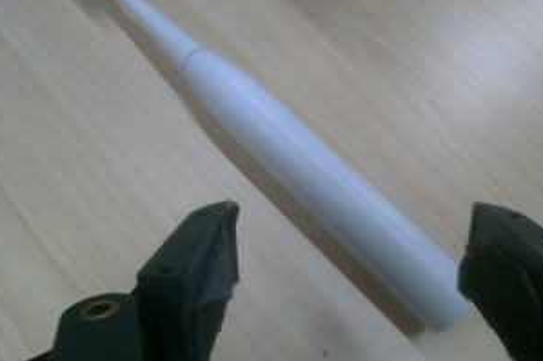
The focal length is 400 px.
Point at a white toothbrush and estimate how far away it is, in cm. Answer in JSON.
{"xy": [411, 265], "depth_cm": 14.8}
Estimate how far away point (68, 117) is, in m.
0.166
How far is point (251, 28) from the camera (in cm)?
20.8
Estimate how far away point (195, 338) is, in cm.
6.9
